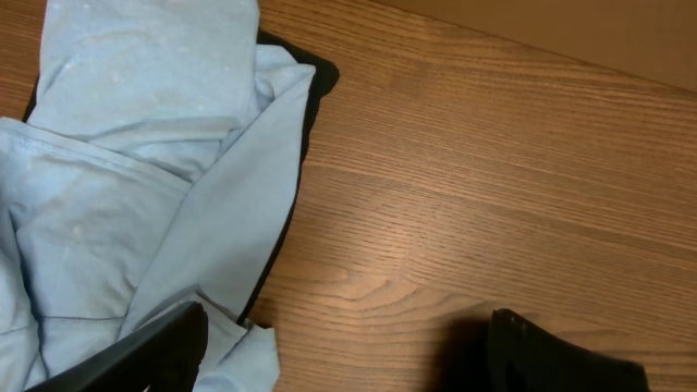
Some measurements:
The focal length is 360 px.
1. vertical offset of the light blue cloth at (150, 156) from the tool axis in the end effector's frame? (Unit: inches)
Down: 0.9 in
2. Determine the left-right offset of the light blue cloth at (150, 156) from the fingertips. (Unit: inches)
Left: 6.3 in
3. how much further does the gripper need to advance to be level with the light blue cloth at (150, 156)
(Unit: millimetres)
198 mm
